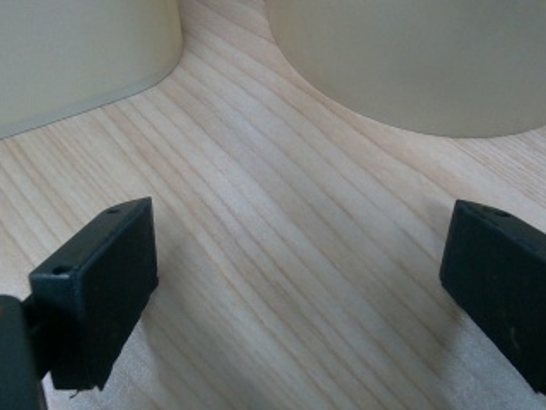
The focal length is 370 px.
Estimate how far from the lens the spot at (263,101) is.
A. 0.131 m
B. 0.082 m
A
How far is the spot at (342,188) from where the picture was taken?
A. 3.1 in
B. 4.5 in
B
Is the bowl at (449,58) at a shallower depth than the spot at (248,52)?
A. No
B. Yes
B
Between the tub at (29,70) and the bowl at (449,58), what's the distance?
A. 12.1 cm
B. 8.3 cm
A
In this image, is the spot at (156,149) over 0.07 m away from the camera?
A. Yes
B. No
A
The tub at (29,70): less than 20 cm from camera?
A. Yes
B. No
A
